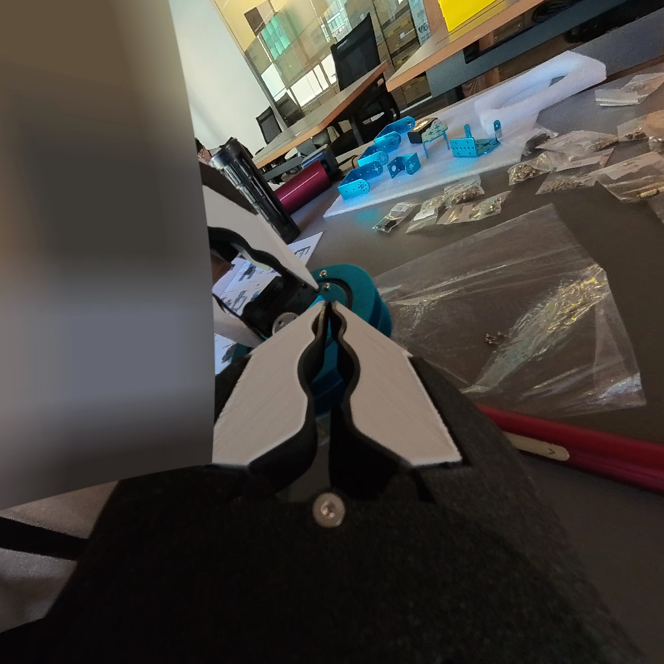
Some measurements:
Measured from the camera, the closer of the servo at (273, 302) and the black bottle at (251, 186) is the servo.
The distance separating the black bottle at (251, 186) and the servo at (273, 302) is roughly 38.1 cm.
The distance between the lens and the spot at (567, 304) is 18.1 cm.
